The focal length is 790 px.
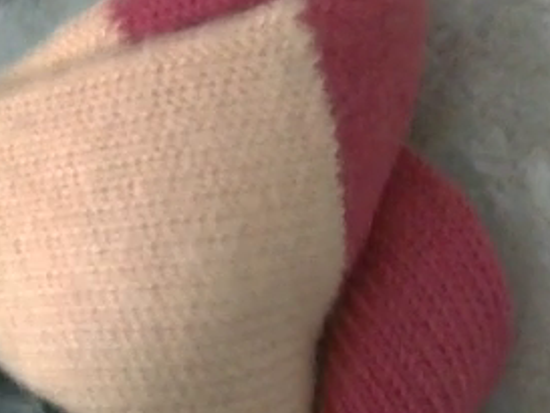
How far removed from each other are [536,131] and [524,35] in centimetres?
1.1

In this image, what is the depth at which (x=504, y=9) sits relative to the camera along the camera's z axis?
9.1cm

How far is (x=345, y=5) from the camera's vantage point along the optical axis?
7.5 centimetres

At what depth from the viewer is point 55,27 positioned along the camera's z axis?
0.152m

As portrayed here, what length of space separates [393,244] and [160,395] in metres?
0.028

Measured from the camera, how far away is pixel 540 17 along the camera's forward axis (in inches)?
3.49

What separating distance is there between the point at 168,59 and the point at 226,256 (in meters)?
0.019

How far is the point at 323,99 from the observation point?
7.4 centimetres

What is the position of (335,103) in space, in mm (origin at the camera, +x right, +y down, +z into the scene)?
(5, -9, 74)

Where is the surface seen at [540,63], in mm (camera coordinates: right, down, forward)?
(28, -15, 89)

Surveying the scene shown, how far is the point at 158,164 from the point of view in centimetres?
7.2

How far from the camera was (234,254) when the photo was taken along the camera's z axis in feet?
0.237

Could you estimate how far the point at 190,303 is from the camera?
0.236 feet

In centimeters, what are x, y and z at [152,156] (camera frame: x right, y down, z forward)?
(-1.1, -0.5, 7.2)

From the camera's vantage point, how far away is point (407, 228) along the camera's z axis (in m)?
0.083

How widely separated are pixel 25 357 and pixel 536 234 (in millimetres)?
56

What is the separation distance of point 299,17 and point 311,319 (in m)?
0.029
